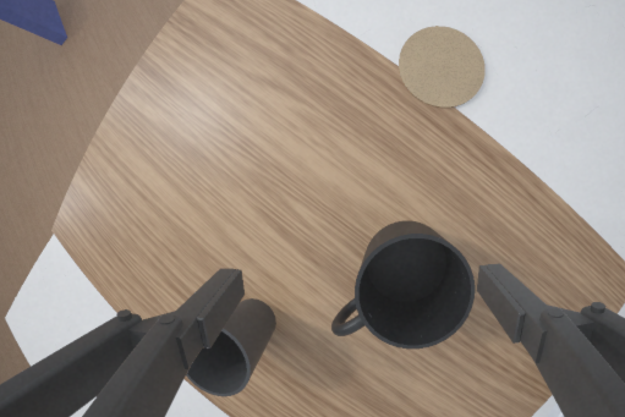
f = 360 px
How far away from the fingertips is the mug seen at 409,289? -> About 22.3 cm
From the wrist cam's point of view, where is the spot at pixel 154,82 relative to the gripper's aim, horizontally and vertically? -> Left: 24.1 cm / up: 11.9 cm
Approach-axis distance from fingertips to the coaster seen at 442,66, please. -> About 23.2 cm
Shift needed to aim at the coaster, excluding any forward motion? -> Right: 8.2 cm / up: 11.9 cm
